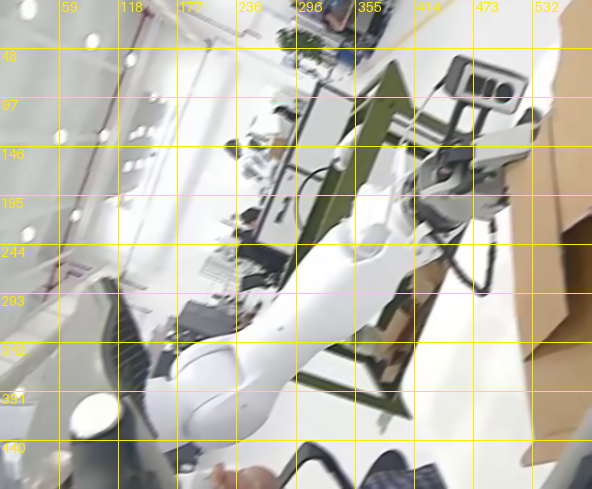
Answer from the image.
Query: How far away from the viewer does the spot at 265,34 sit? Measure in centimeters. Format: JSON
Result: {"answer_cm": 611}
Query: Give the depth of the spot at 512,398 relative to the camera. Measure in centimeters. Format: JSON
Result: {"answer_cm": 49}
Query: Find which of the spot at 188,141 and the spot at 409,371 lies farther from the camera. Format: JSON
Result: {"answer": "spot at 188,141"}
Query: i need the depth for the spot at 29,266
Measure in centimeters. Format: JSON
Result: {"answer_cm": 644}
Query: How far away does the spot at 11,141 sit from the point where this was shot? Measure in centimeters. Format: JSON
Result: {"answer_cm": 555}
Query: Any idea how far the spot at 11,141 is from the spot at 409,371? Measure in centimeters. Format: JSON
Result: {"answer_cm": 587}
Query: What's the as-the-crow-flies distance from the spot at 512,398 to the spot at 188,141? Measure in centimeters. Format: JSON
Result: {"answer_cm": 654}
